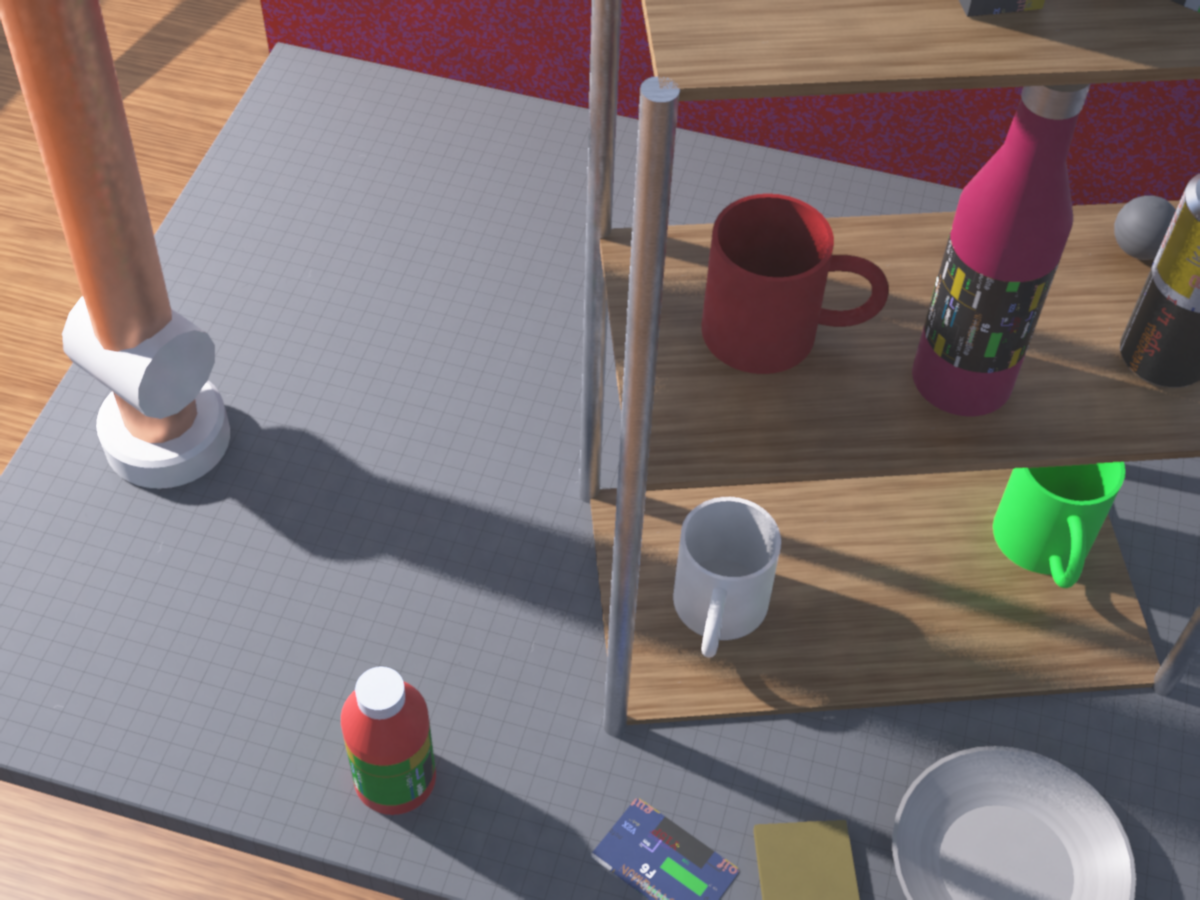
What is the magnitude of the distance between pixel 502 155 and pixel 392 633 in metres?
0.512

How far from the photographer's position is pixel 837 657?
3.843 feet

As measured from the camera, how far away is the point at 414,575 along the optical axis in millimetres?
1212

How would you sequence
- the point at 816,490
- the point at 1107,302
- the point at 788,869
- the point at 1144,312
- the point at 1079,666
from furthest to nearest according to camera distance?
the point at 816,490 > the point at 1079,666 > the point at 788,869 > the point at 1107,302 > the point at 1144,312

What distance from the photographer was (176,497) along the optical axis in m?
1.249

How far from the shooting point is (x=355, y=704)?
1028mm

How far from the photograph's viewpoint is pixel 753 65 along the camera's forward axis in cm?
68.9

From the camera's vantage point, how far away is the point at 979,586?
1211 mm

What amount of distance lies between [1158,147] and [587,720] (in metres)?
0.704

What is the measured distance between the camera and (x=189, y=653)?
116.8cm

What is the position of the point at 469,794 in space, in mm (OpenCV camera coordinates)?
(-90, 236, 1107)

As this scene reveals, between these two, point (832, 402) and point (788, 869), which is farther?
point (788, 869)

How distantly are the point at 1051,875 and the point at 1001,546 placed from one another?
25.9cm

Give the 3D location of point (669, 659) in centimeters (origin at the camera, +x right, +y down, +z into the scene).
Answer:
(5.0, 15.1, 116.7)

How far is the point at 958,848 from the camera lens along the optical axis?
108.9cm

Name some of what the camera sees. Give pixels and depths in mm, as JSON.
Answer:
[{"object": "mug", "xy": [772, 307], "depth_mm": 911}]

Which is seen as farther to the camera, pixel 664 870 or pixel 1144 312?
pixel 664 870

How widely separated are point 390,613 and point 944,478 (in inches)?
17.49
